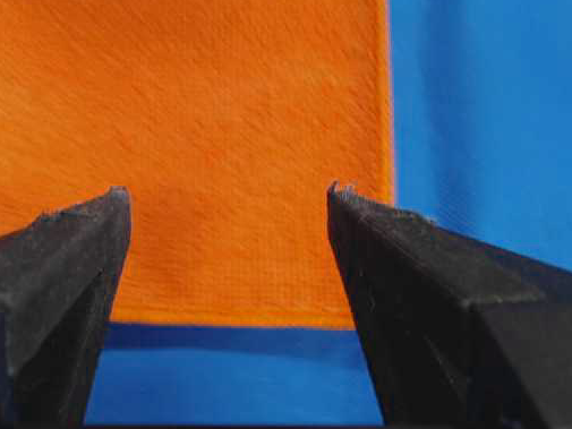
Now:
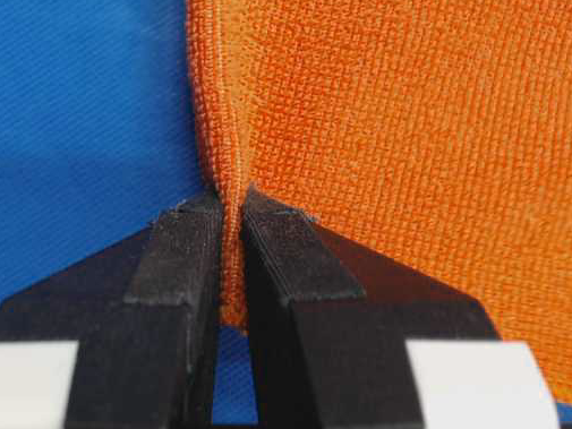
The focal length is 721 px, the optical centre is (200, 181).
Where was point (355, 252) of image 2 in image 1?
on the gripper
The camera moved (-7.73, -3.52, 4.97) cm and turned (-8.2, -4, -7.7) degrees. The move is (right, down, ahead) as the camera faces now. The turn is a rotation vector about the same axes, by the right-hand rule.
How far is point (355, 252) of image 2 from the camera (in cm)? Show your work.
In image 1: it moves with the camera, so can't triangulate
Depth ≈ 9.8 cm
